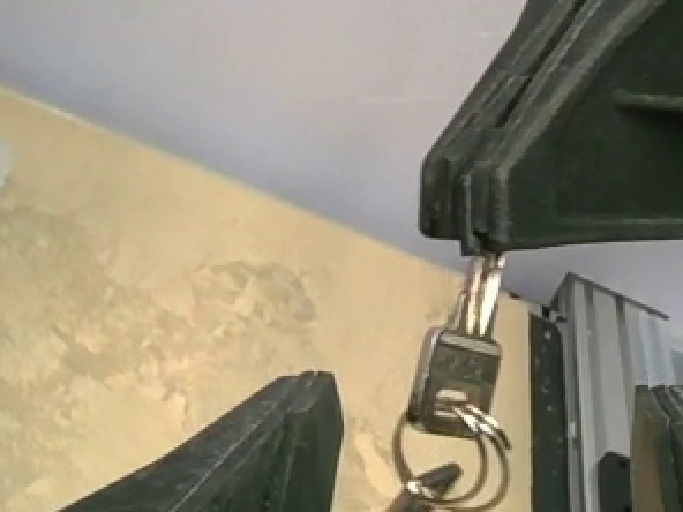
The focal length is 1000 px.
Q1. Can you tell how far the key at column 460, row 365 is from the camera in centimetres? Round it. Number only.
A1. 15

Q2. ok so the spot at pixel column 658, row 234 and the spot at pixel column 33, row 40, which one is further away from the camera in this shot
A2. spot at pixel column 33, row 40

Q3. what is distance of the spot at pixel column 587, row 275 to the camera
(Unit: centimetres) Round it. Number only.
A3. 83

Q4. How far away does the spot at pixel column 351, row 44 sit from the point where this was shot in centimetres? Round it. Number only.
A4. 73

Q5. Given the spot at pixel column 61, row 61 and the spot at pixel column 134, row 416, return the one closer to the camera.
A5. spot at pixel column 134, row 416

